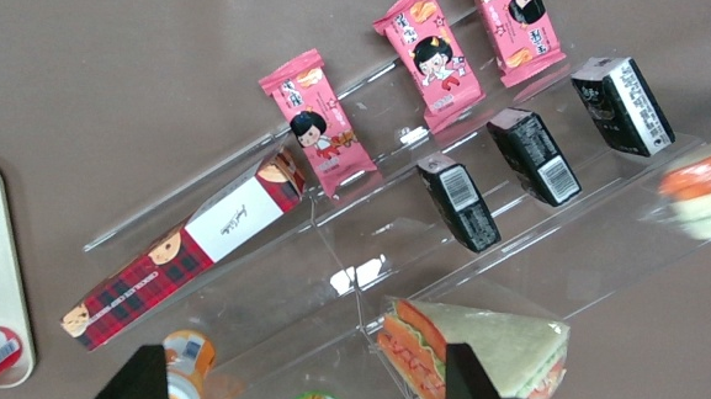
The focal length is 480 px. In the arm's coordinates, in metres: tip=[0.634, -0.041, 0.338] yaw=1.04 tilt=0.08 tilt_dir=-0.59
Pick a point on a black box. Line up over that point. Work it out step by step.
Black box: at (613, 89)
Going straight down, the gripper lands at: (332, 180)
Error right in the picture ≈ 0.205 m
Error up in the picture ≈ 0.079 m
Picture right, in the arm's axes = (cos(yaw), sin(yaw)) = (cos(1.04), sin(1.04)) = (0.506, 0.862)
Picture up, in the arm's axes = (-sin(yaw), cos(yaw)) = (-0.862, 0.506)
Move = error right × picture right + error up × picture up = 0.205 × (0.506, 0.862) + 0.079 × (-0.862, 0.506) = (0.036, 0.217) m
Goal = tip + move = (0.634, -0.041) + (0.036, 0.217) = (0.670, 0.176) m
Length of the move = √(0.036² + 0.217²) = 0.220 m
Lined up before the move (within 0.02 m)? 0.220 ≥ 0.02, so no
